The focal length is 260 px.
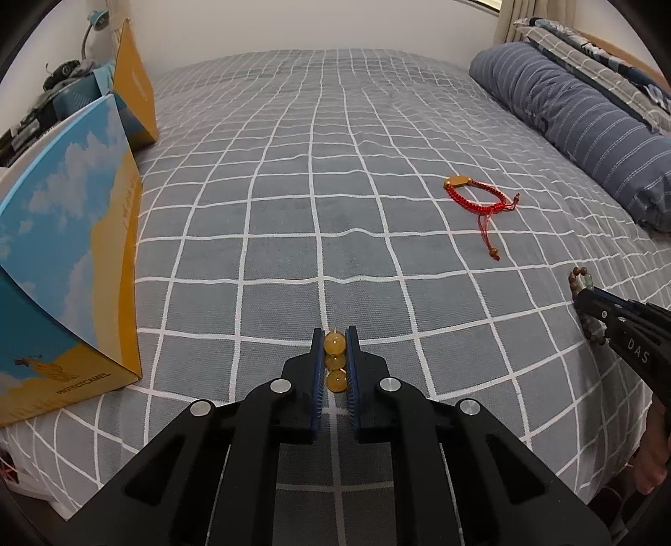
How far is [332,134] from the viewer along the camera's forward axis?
0.284 meters

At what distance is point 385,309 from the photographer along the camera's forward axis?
14.1 cm

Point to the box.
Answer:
(63, 251)

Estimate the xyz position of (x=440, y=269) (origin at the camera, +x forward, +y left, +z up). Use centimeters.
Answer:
(15.8, -7.0, 0.4)

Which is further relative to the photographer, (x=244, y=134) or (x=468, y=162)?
(x=244, y=134)

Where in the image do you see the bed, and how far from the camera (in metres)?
[293, 167], 0.223 metres

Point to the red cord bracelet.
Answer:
(476, 197)

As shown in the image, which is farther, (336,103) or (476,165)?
(336,103)

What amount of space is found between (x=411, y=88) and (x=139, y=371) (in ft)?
2.604

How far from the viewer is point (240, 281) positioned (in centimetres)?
14.9

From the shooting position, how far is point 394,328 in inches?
5.27

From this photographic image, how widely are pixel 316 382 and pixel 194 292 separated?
0.339ft

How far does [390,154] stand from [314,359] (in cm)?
23.3

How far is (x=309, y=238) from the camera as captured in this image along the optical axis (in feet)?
0.555

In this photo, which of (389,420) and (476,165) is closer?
(389,420)

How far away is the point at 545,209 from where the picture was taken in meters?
0.214

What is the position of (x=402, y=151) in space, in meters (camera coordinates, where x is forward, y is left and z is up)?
(0.256, -0.077, 0.137)

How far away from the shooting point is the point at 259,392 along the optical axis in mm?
71

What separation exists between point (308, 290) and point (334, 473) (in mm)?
98

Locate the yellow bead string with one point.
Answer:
[335,357]

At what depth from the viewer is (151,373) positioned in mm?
109
